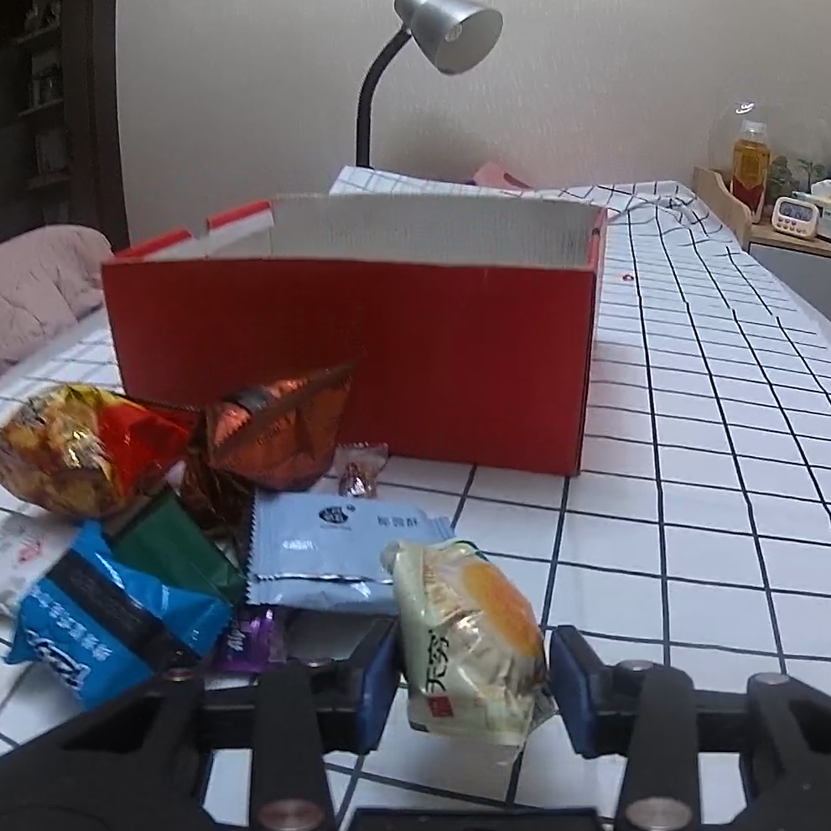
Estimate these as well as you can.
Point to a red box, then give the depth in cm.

(354, 347), 28.7 cm

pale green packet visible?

yes

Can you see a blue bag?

yes

